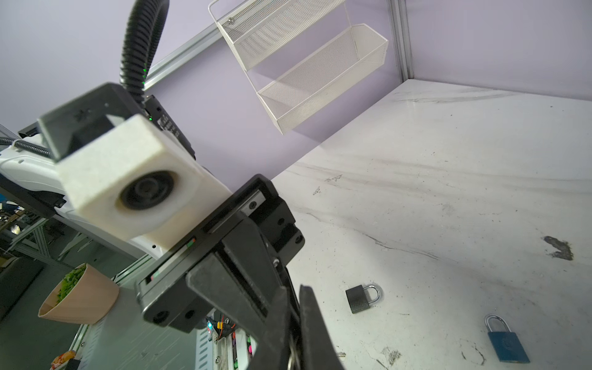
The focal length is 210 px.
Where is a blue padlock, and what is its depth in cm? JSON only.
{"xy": [508, 348], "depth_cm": 22.2}
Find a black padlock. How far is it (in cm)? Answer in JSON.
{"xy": [356, 296], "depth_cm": 32.4}
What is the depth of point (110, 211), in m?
0.068
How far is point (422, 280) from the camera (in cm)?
30.7
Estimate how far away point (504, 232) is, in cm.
29.8
